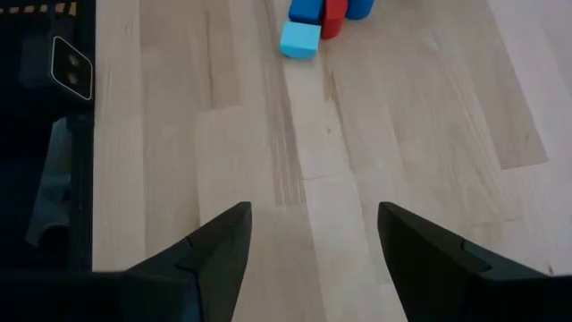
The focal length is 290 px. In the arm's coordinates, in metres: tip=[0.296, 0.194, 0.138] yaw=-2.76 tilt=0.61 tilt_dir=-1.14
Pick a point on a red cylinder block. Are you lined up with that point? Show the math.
Red cylinder block: pixel (332, 28)
Going straight down, the gripper lands at: (305, 225)
Offset right in the picture ≈ 0.030 m
Offset up in the picture ≈ 0.188 m
Picture right, in the arm's axes = (cos(yaw), sin(yaw)) = (cos(-2.76), sin(-2.76)) = (-0.928, -0.372)
Picture up, in the arm's axes = (-sin(yaw), cos(yaw)) = (0.372, -0.928)
Move = offset right * picture right + offset up * picture up = 0.030 * (-0.928, -0.372) + 0.188 * (0.372, -0.928) = (0.042, -0.186) m
Target = tip + move = (0.296, 0.194) + (0.042, -0.186) = (0.338, 0.008) m
Distance to move = sqrt(0.042^2 + (-0.186)^2) = 0.191 m
Lined up (within 0.02 m)? 0.191 >= 0.02, so no
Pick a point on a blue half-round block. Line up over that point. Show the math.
Blue half-round block: pixel (352, 13)
Going straight down, the gripper lands at: (305, 225)
Offset right in the picture ≈ 0.051 m
Offset up in the picture ≈ 0.206 m
Picture right, in the arm's axes = (cos(yaw), sin(yaw)) = (cos(-2.76), sin(-2.76)) = (-0.928, -0.372)
Picture up, in the arm's axes = (-sin(yaw), cos(yaw)) = (0.372, -0.928)
Move = offset right * picture right + offset up * picture up = 0.051 * (-0.928, -0.372) + 0.206 * (0.372, -0.928) = (0.029, -0.210) m
Target = tip + move = (0.296, 0.194) + (0.029, -0.210) = (0.325, -0.016) m
Distance to move = sqrt(0.029^2 + (-0.210)^2) = 0.212 m
Lined up before the move (within 0.02 m)? 0.212 >= 0.02, so no
